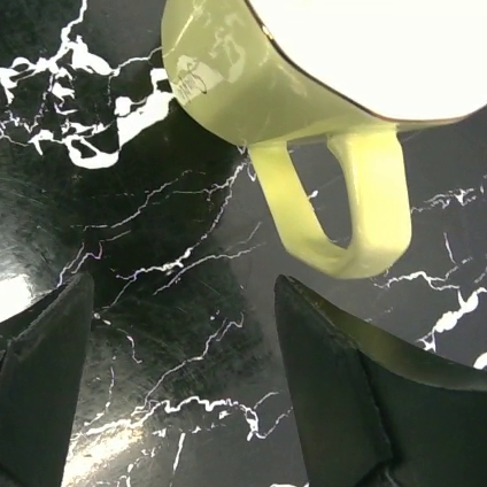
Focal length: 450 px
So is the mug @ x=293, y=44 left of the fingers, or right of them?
right
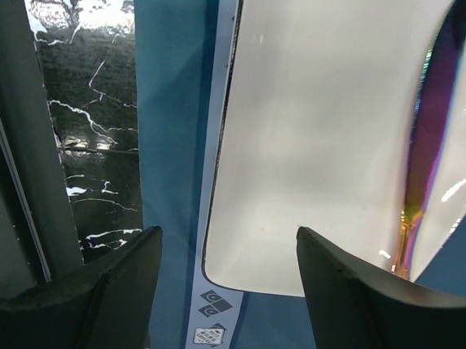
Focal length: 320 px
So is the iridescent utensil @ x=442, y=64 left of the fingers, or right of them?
right
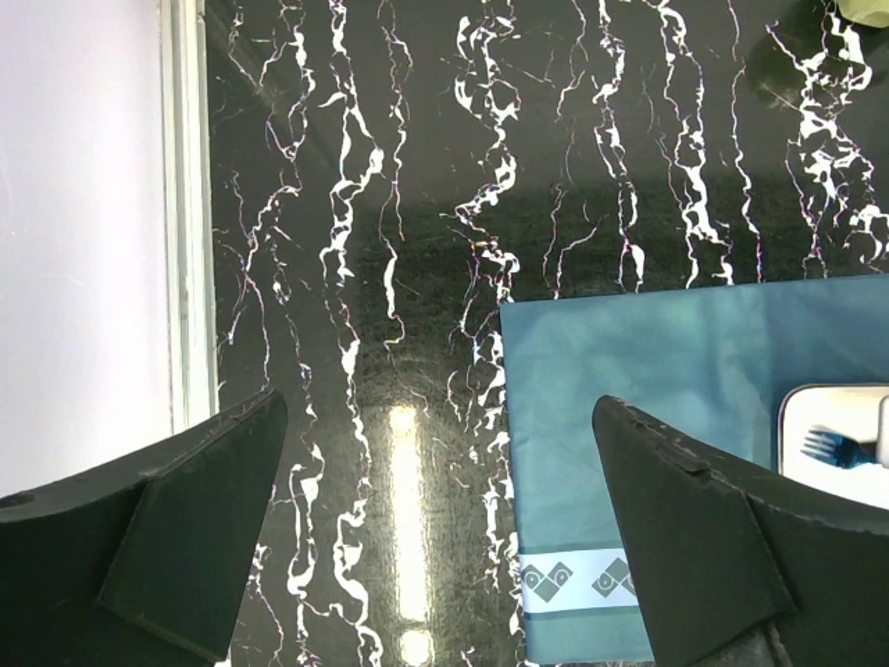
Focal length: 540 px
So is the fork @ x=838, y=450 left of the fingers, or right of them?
right
